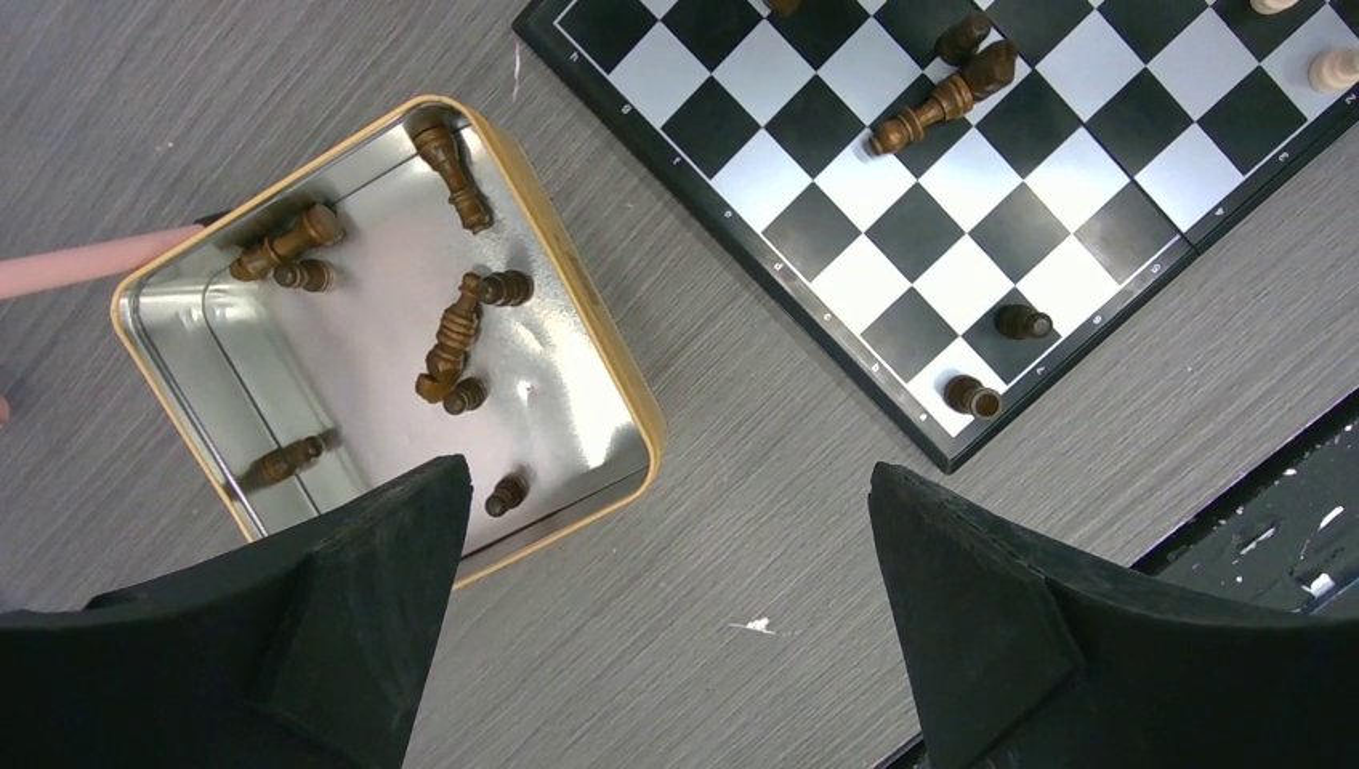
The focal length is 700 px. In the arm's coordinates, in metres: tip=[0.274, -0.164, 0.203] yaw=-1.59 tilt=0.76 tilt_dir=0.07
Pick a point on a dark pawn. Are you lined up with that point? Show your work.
Dark pawn: at (1021, 324)
Where the gripper would land, going straight down: (704, 378)
Error right in the image ~ 0.135 m
Error up in the image ~ 0.028 m
Image right, in the arm's axes = (cos(yaw), sin(yaw)) = (cos(-1.59), sin(-1.59)) = (-0.019, -1.000)
Image up, in the arm's axes = (-sin(yaw), cos(yaw)) = (1.000, -0.019)
Move = error right * image right + error up * image up = 0.135 * (-0.019, -1.000) + 0.028 * (1.000, -0.019) = (0.025, -0.136) m
Target = tip + move = (0.274, -0.164) + (0.025, -0.136) = (0.299, -0.300) m
Distance to move = sqrt(0.025**2 + (-0.136)**2) = 0.138 m
Lined up (within 0.02 m)? 0.138 >= 0.02, so no
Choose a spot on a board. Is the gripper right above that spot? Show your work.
Board: at (1060, 196)
Where the gripper would land, going straight down: (704, 378)
Error right in the image ~ 0.153 m
Error up in the image ~ 0.082 m
Image right, in the arm's axes = (cos(yaw), sin(yaw)) = (cos(-1.59), sin(-1.59)) = (-0.019, -1.000)
Image up, in the arm's axes = (-sin(yaw), cos(yaw)) = (1.000, -0.019)
Move = error right * image right + error up * image up = 0.153 * (-0.019, -1.000) + 0.082 * (1.000, -0.019) = (0.079, -0.155) m
Target = tip + move = (0.274, -0.164) + (0.079, -0.155) = (0.353, -0.319) m
Distance to move = sqrt(0.079**2 + (-0.155)**2) = 0.174 m
Lined up (within 0.02 m)? 0.174 >= 0.02, so no
